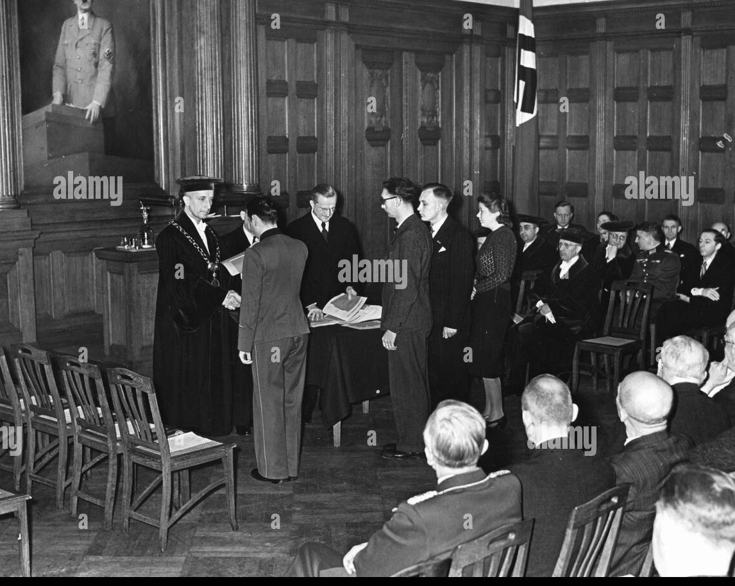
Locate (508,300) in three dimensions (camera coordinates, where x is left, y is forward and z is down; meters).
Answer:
(-0.96, 6.69, 0.05)

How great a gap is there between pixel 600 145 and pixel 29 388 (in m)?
7.58

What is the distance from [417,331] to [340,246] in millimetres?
1808

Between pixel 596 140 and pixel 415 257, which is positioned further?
pixel 596 140

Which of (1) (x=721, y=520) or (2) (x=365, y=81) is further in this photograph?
(2) (x=365, y=81)

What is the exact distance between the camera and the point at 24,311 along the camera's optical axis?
769 cm

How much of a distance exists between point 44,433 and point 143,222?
9.82 ft

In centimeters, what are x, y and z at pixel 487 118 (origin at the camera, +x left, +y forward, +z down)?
(-139, 1150, -202)

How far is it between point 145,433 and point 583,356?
4939 millimetres

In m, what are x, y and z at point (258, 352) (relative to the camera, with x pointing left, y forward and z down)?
(0.61, 5.55, 0.33)

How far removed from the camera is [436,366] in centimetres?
646

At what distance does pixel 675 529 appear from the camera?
2573 mm

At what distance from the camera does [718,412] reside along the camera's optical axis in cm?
436

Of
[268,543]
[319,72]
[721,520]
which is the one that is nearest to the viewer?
[721,520]

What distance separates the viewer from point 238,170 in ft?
31.0

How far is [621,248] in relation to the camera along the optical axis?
30.5 feet

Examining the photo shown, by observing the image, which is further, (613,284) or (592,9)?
(592,9)

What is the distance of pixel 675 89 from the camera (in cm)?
1085

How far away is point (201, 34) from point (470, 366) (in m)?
4.32

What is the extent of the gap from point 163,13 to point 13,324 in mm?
3168

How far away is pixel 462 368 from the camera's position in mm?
6505

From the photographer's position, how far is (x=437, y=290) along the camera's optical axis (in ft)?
20.6
